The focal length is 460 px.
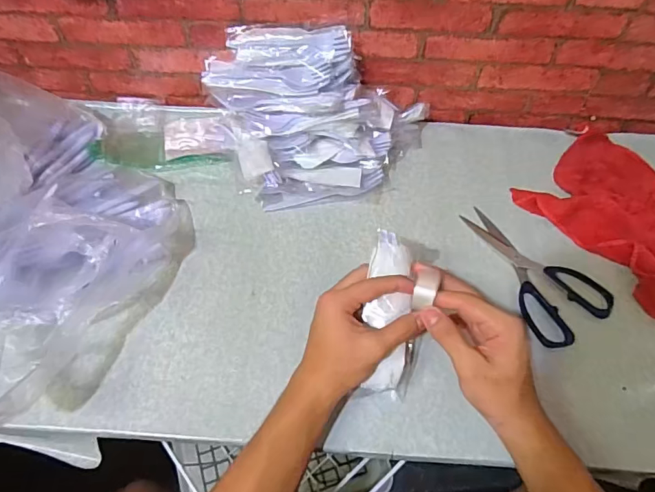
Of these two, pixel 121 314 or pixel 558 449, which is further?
pixel 121 314

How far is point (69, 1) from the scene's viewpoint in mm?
532

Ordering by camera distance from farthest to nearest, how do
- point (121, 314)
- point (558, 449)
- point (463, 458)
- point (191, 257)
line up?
point (191, 257) → point (121, 314) → point (463, 458) → point (558, 449)

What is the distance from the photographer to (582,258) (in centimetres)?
52.3

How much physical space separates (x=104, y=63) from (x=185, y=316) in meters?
0.36

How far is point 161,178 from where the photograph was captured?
0.56 m

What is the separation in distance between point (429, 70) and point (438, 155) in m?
0.11

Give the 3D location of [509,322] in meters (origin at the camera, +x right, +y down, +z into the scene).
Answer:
(0.153, 0.064, 0.383)

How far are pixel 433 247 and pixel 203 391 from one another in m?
0.29

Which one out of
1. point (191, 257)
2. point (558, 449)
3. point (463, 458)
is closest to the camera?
point (558, 449)

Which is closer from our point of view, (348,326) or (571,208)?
(348,326)

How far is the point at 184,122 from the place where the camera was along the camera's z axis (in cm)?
61.9

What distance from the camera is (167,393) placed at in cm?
43.4

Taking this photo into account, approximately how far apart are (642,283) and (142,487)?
2.347ft

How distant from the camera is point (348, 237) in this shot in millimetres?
534

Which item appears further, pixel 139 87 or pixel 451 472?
pixel 451 472

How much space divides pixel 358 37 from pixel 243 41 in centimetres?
13.9

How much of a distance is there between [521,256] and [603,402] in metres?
0.17

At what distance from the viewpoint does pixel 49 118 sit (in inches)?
22.49

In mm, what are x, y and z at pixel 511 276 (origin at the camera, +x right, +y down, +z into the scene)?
(205, 34, 510)

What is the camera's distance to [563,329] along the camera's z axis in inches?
18.64

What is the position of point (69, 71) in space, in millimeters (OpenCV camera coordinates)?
(-345, -233, 609)

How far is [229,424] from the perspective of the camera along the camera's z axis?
16.43 inches
